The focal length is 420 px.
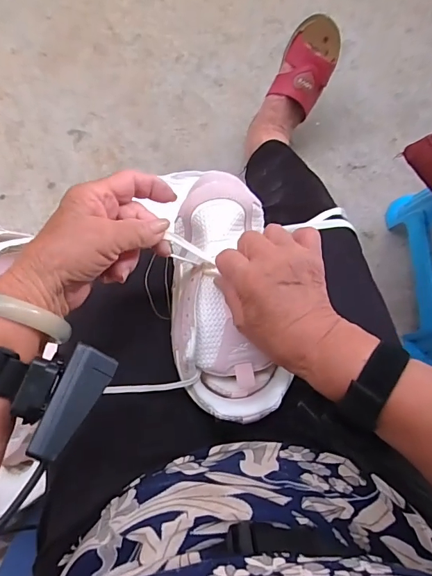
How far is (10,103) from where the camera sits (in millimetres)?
832

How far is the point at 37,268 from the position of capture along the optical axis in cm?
26.1

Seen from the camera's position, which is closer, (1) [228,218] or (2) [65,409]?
(2) [65,409]

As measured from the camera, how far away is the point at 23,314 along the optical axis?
0.255 metres

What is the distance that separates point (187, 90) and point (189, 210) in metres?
0.535

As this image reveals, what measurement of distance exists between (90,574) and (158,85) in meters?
0.811

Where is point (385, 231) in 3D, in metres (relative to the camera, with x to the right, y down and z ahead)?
(0.302, -0.101, 0.752)

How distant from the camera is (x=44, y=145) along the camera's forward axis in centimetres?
82.3

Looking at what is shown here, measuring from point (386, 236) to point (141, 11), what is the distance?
66.0 centimetres

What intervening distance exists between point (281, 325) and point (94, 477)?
0.200 meters

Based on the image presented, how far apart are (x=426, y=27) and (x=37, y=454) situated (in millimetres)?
985

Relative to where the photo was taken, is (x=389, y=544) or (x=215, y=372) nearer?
(x=389, y=544)

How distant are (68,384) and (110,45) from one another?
82.5 centimetres

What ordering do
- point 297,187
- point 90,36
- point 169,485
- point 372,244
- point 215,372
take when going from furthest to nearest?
point 90,36
point 372,244
point 297,187
point 215,372
point 169,485

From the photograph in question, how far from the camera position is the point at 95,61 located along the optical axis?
0.852 m

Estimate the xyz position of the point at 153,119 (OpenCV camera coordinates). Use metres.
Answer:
(-0.122, -0.331, 0.826)

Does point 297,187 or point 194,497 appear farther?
point 297,187

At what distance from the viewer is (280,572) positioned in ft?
0.708

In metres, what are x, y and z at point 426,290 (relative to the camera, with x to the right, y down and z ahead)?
(0.333, 0.004, 0.667)

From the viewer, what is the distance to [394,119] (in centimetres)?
80.7

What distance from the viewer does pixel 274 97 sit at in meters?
0.695

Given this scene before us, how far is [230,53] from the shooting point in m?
0.822

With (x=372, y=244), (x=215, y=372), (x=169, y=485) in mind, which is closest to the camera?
(x=169, y=485)
